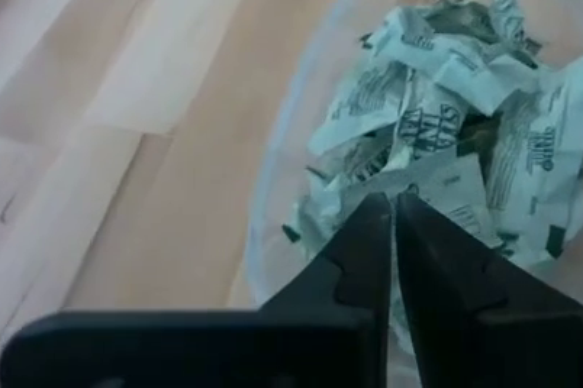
- Forward distance along the gripper's pointing direction, fingertips to the tub at (x=463, y=142) (centimeters)?
- ~2.8cm
- What horizontal-and-vertical displacement aligns the gripper with the tub at (x=463, y=142) (centimeters)?
- right: 2.2cm, up: 0.7cm
